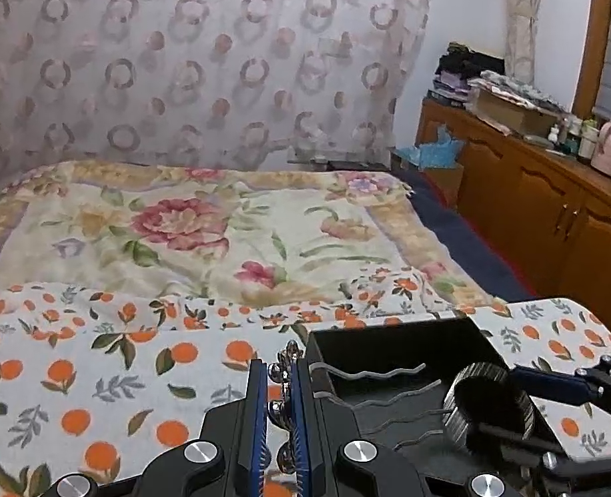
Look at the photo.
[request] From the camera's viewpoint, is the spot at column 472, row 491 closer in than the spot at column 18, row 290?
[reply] yes
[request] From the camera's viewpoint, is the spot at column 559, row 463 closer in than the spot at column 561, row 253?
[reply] yes
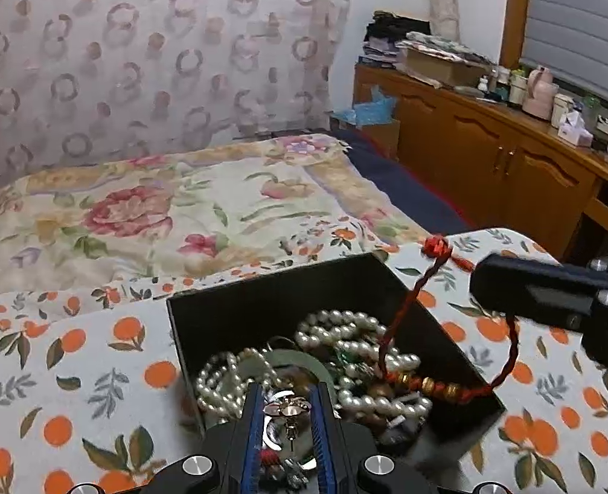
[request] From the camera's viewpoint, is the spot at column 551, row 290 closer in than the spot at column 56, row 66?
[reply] yes
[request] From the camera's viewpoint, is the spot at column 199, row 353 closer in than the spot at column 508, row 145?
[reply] yes
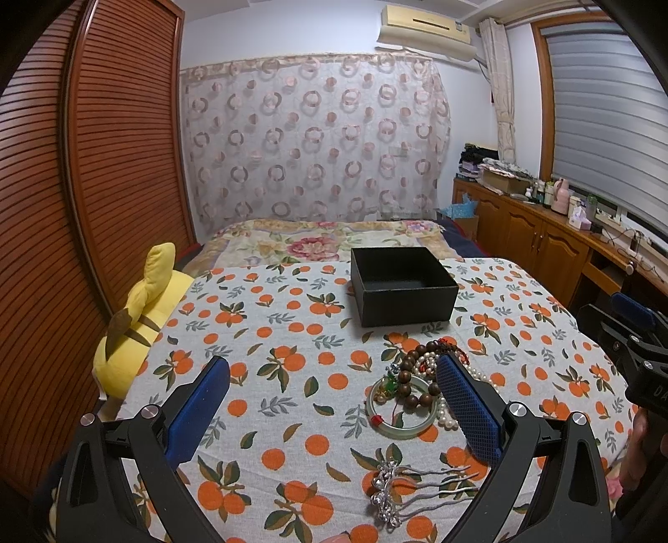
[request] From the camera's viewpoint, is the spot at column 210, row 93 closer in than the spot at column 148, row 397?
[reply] no
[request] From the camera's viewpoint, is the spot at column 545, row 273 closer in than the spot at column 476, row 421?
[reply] no
